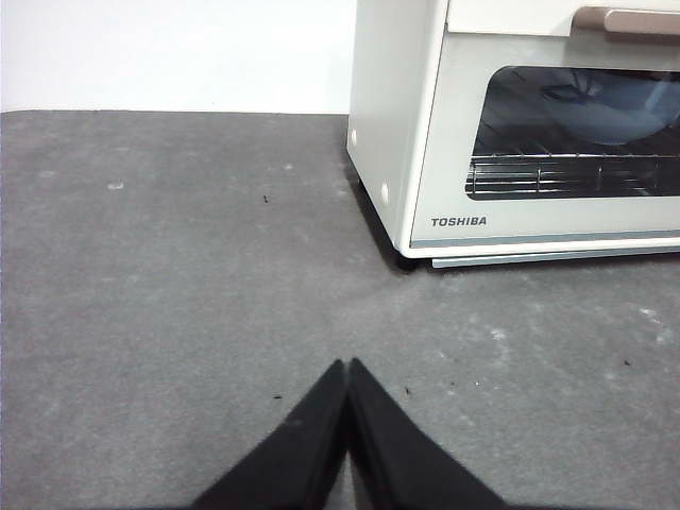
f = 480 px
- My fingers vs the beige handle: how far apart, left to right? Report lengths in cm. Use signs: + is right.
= 14.9
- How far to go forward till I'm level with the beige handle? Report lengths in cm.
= 17.6
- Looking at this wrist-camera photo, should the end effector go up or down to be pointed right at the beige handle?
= up
